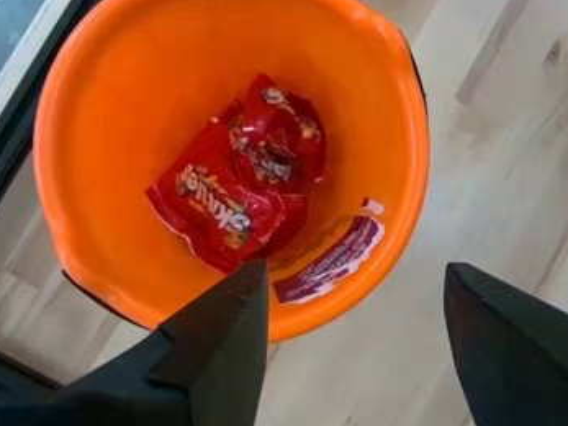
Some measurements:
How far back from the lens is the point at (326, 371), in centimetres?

Maybe 36.5cm.

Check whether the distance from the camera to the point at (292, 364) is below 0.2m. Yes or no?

no

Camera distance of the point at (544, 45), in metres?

Depth: 0.366m.

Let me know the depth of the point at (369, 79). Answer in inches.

Maybe 9.8in.

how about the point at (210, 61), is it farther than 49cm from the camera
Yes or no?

no

